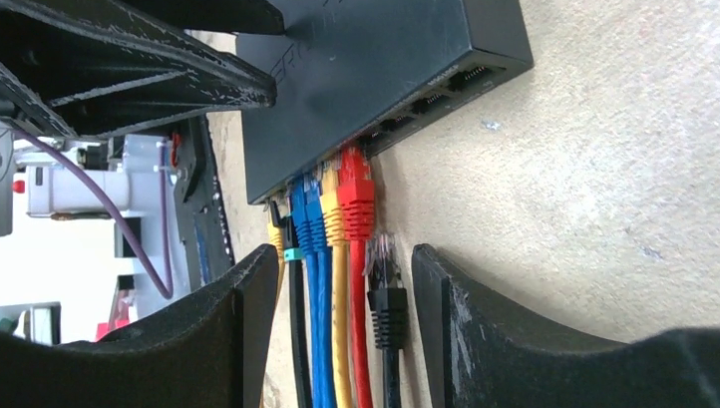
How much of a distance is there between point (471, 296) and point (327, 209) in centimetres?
9.0

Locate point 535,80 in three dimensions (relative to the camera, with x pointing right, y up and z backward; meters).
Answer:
(0.047, 0.033, -0.118)

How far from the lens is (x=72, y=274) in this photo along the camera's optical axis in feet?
7.097

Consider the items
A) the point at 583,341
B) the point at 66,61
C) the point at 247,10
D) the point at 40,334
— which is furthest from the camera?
the point at 40,334

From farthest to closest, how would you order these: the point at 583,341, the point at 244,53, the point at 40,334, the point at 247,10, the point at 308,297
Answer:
the point at 40,334 > the point at 244,53 > the point at 308,297 > the point at 247,10 > the point at 583,341

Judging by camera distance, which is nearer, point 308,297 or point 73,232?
point 308,297

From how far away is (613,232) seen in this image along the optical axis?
0.331 ft

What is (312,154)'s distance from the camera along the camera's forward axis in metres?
0.171

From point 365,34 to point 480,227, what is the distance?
0.236ft

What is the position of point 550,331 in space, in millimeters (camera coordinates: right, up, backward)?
(34, -22, -76)

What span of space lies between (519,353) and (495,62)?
78 millimetres

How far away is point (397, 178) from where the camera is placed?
0.166m

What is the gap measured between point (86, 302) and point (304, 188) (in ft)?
8.198

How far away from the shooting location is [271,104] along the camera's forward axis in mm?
177

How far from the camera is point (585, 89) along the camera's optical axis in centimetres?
10.7

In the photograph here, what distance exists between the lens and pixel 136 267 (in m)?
0.714

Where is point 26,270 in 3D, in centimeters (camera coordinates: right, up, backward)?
(-165.5, -33.1, -208.3)

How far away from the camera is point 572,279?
0.357 ft

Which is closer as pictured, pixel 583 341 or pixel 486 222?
pixel 583 341

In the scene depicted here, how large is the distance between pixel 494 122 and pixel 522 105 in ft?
0.033

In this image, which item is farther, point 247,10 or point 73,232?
point 73,232

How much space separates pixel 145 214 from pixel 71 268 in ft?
6.242

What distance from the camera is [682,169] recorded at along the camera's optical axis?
3.53 inches
